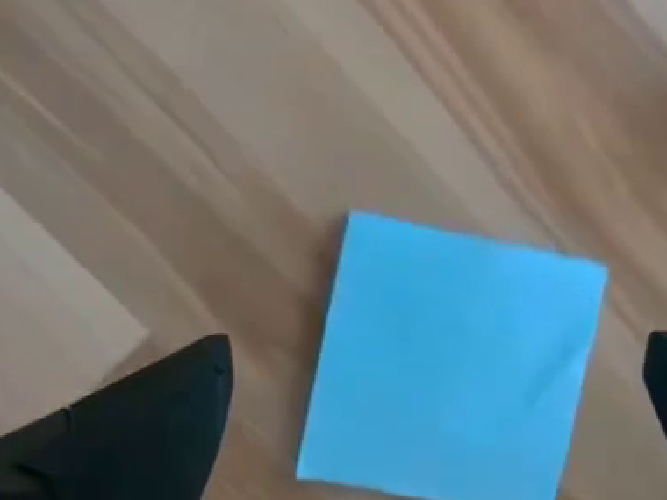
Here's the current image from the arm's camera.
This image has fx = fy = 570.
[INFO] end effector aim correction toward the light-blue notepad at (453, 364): right 0 inches, then down 1 inch
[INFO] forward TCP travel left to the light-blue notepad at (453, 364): 2 inches
